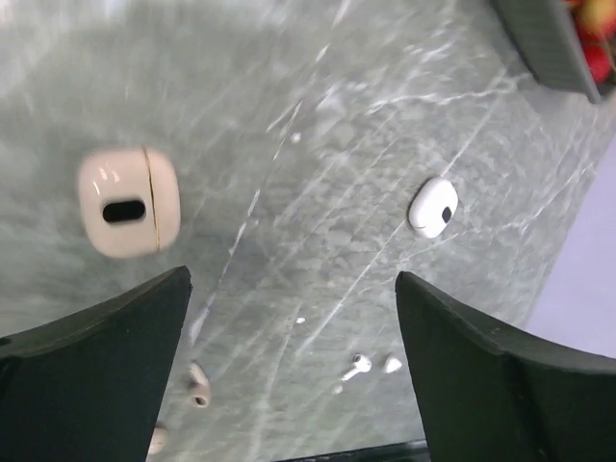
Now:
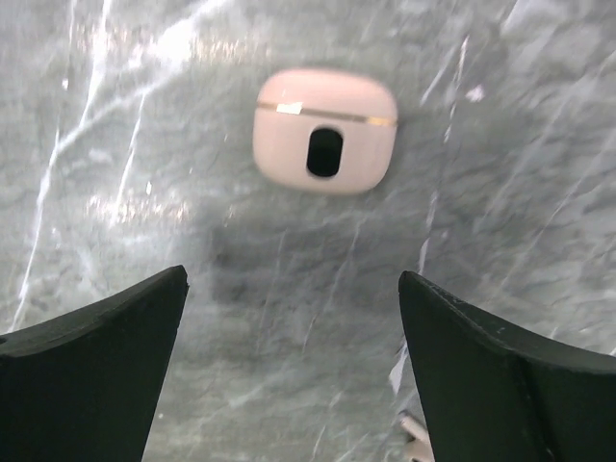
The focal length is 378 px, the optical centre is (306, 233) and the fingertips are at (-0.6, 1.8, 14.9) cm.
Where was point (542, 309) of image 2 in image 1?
[296, 289]
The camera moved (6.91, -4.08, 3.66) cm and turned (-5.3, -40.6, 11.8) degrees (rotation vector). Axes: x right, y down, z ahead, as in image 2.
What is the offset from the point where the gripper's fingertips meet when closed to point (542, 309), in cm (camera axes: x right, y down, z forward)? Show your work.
Same point in image 1: (296, 289)
Lens distortion: small
Corrected for the turn = (296, 289) rotated by (5.3, 40.6, -11.8) degrees = (622, 230)
Disparity in x = 622 - 542 = 80 px
Pixels from centre = 622 - 306 = 316 px
Depth = (focal length * move right - pixels from centre * move ahead) / disparity = (378 * 6.91 - 316 * 3.66) / 80 = (2611.98 - 1156.56) / 80 = 1455.42 / 80 = 18.2 cm
Right of the camera = (x - centre x) * depth / focal length = (542 - 306) * 18.2 / 378 = 11.4 cm
Down from the camera = (y - centre y) * depth / focal length = (309 - 233) * 18.2 / 378 = 3.7 cm
Offset = (right, down, depth) - fingertips = (11.4, 3.7, 18.2) - (-0.6, 1.8, 14.9) = (12.0, 1.9, 3.3) cm
Between the fingers? no
